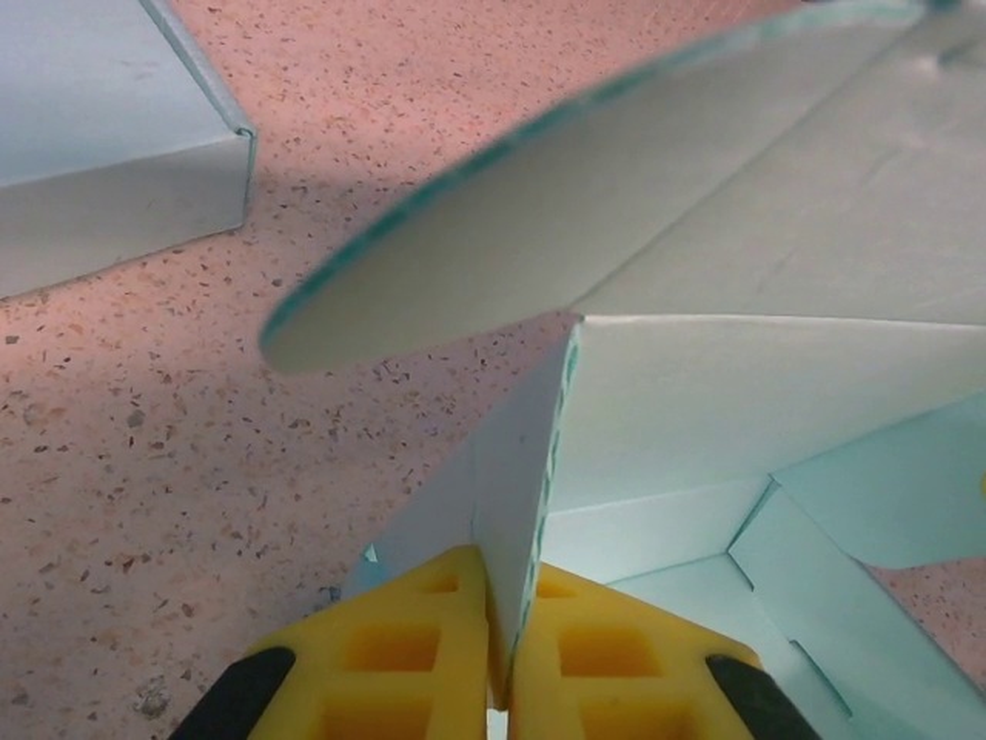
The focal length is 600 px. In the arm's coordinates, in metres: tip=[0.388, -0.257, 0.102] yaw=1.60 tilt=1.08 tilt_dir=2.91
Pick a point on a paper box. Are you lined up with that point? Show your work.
Paper box: at (734, 158)
Where the gripper would land if it went straight down: (361, 649)
Gap right in the picture ≈ -0.008 m, after correcting for the viewing angle (in raw pixels, the point is right of the landing spot)
Gap up in the picture ≈ 0.023 m
Picture right, in the arm's axes = (cos(yaw), sin(yaw)) = (cos(1.60), sin(1.60)) = (-0.029, 1.000)
Picture up, in the arm's axes = (-sin(yaw), cos(yaw)) = (-1.000, -0.029)
Move = gap right × picture right + gap up × picture up = -0.008 × (-0.029, 1.000) + 0.023 × (-1.000, -0.029) = (-0.023, -0.009) m
Goal = tip + move = (0.388, -0.257) + (-0.023, -0.009) = (0.365, -0.266) m
Length of the move = √((-0.023)² + (-0.009)²) = 0.025 m
Lined up (within 0.02 m)? 0.025 ≥ 0.02, so no
